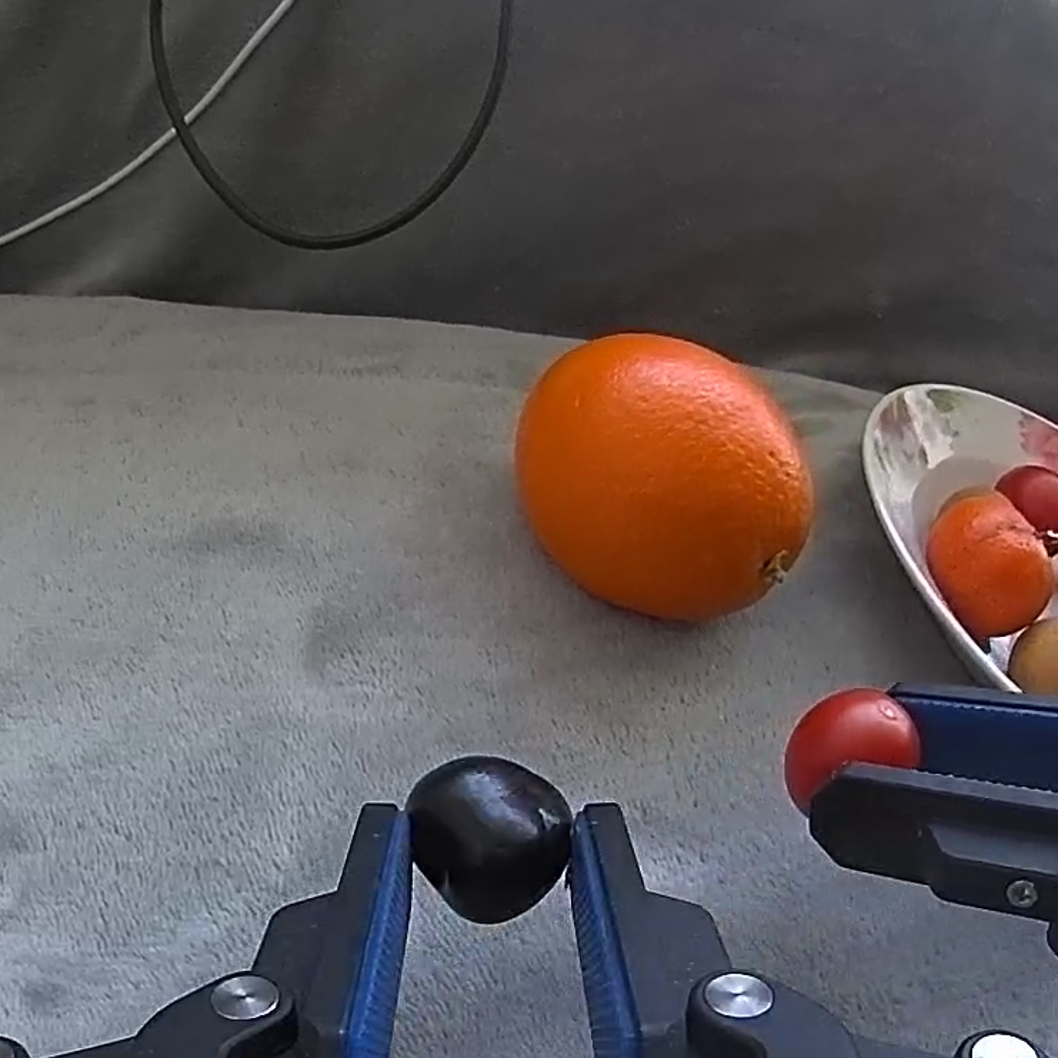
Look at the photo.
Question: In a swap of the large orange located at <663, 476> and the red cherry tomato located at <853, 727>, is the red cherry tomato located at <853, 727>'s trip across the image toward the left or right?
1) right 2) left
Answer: 2)

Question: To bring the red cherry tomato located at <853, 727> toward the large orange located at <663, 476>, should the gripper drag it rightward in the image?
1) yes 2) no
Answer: 2)

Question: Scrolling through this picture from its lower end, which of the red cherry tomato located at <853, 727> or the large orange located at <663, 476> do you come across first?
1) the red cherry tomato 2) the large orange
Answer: 1)

